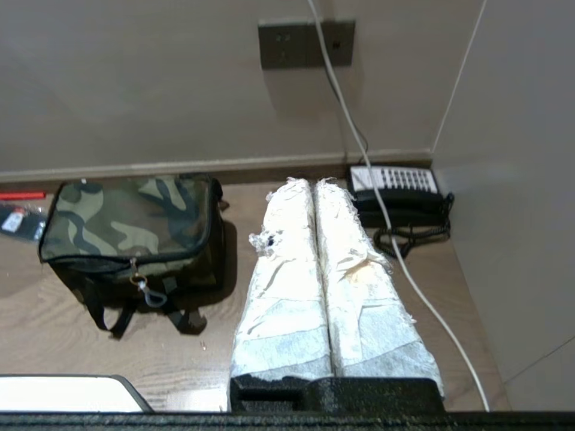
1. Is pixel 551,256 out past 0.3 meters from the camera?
Yes
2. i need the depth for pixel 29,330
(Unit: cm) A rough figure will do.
78 centimeters
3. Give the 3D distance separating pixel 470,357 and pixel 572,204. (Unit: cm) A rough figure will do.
36 centimeters
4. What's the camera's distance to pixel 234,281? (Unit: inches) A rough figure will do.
33 inches
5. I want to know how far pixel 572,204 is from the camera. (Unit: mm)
502 millimeters
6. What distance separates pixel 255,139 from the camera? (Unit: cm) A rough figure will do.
91 centimeters
